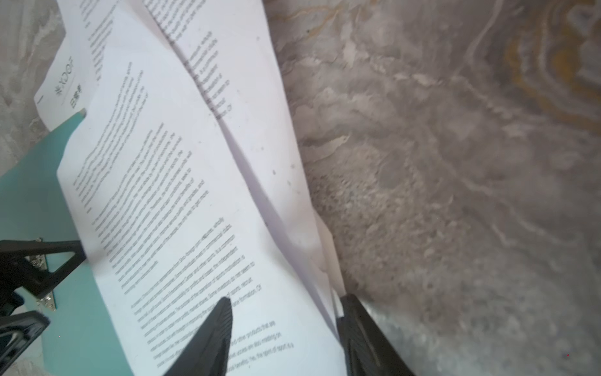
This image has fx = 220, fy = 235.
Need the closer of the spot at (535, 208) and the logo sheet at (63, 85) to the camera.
spot at (535, 208)
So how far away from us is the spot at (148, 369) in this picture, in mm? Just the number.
176
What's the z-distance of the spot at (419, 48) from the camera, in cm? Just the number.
8.5
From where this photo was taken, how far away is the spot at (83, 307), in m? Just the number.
0.227
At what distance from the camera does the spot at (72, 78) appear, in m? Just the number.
0.188
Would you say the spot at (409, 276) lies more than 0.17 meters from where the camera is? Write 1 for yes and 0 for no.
0
